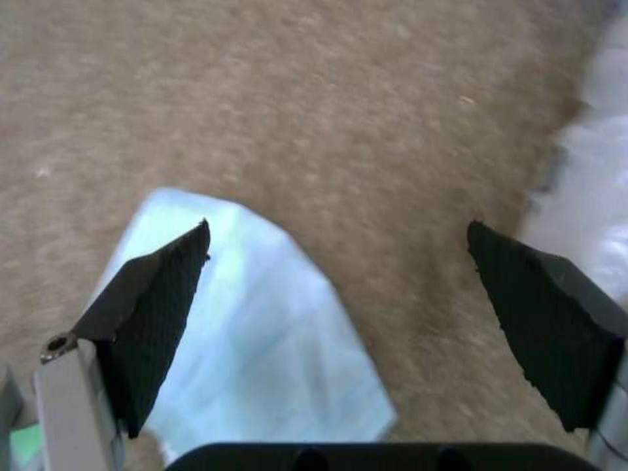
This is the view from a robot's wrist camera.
If I'm looking through this camera, how far away is the spot at pixel x=259, y=229? No need to be exact. Answer: 13 centimeters
If I'm looking through this camera, how far away is the spot at pixel x=507, y=311? No need to be exact. Answer: 10 centimeters
If I'm looking through this camera, how far away is the spot at pixel x=182, y=385? No need to be exact. Answer: 12 centimeters
If I'm looking through this camera, how far away is the spot at pixel x=496, y=263? No need to be exact. Answer: 10 centimeters
If I'm looking through this camera, how far away is the spot at pixel x=603, y=401? No need to be exact. Answer: 7 centimeters
If I'm looking through this camera, how far away is the spot at pixel x=263, y=347? No need to be exact. Answer: 12 centimeters
quick q: the spot at pixel x=562, y=311 under 4 centimeters from the cam? True or false? Answer: false
How far does the spot at pixel x=263, y=347 sit from the spot at pixel x=507, y=311? No need to be exact. Answer: 8 centimeters
